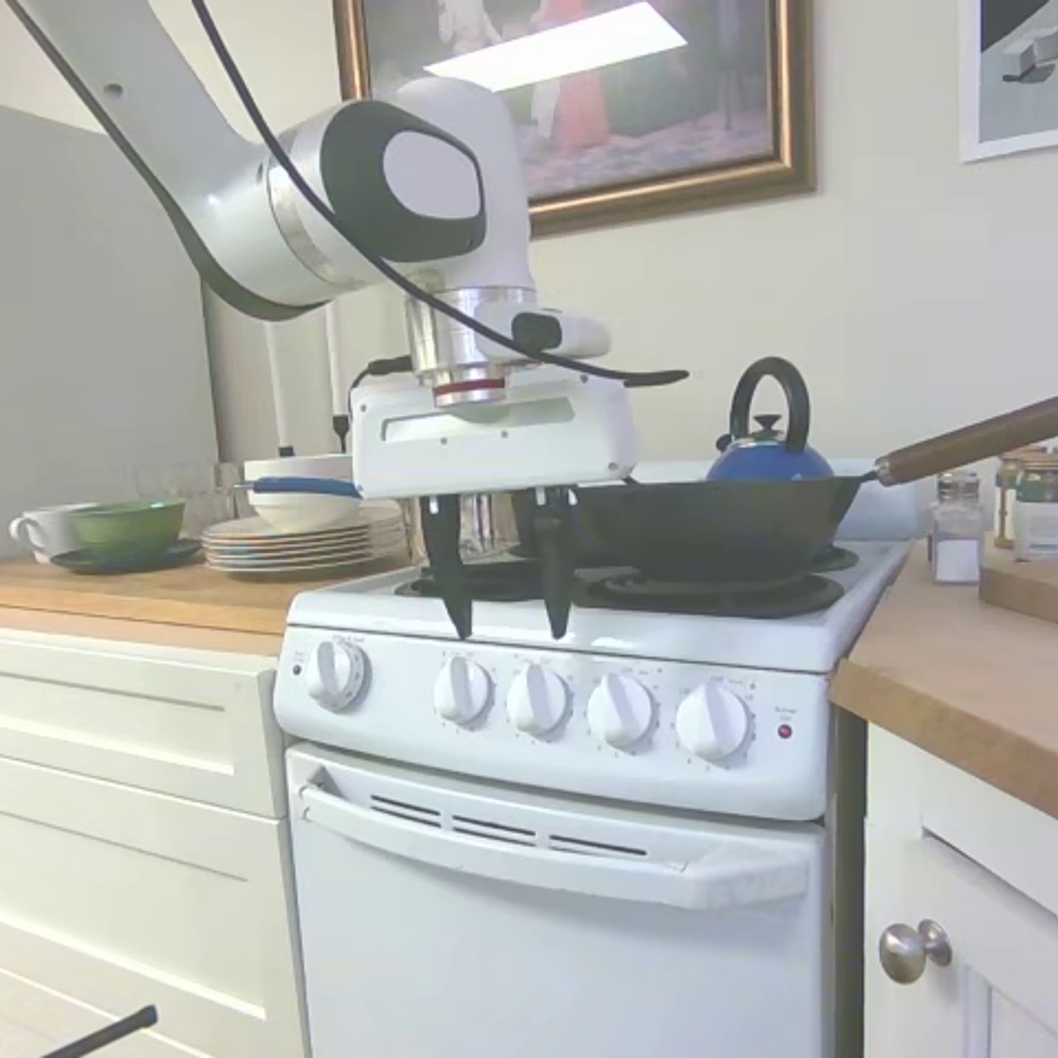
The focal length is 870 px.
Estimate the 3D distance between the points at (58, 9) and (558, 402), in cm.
32.2
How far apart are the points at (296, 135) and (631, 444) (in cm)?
25.5
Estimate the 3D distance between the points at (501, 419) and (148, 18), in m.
0.290
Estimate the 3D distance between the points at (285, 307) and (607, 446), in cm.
21.8
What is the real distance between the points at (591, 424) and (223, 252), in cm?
23.8
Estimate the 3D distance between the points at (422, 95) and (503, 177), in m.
0.065
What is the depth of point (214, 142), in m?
0.513
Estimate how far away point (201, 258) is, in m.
0.523
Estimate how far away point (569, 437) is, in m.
0.540
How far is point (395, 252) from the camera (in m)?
0.471
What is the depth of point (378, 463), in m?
0.597
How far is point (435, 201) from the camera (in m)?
0.475
